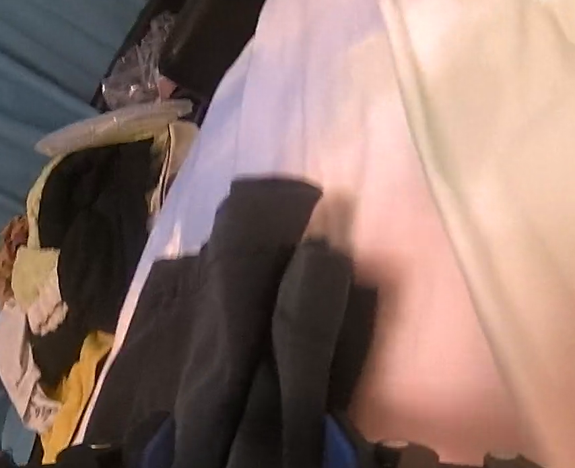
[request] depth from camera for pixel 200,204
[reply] About 37.6 centimetres
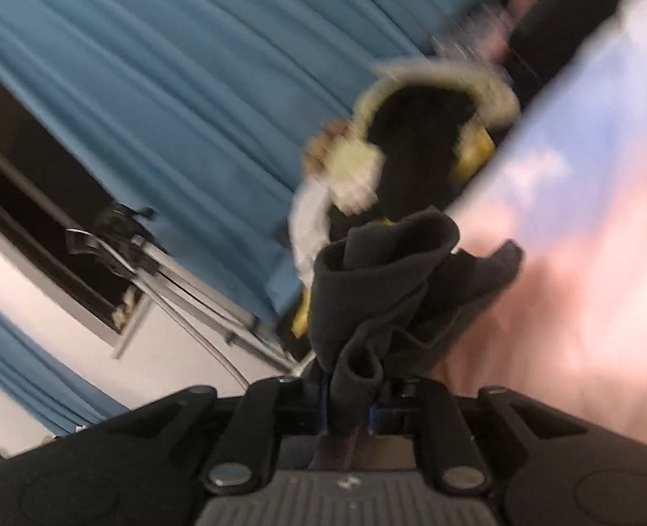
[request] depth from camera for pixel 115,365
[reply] About 165.2 centimetres
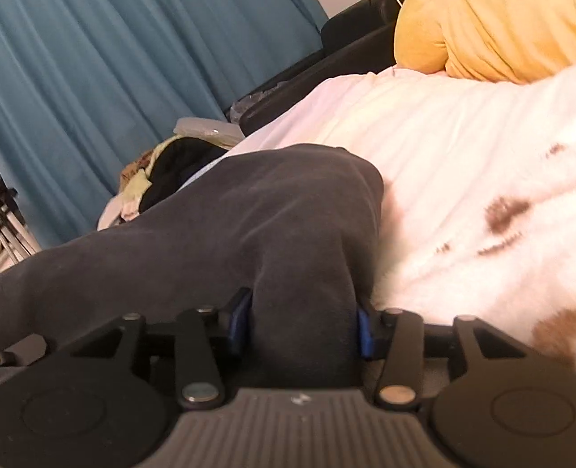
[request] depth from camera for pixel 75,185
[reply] About 135.9 centimetres
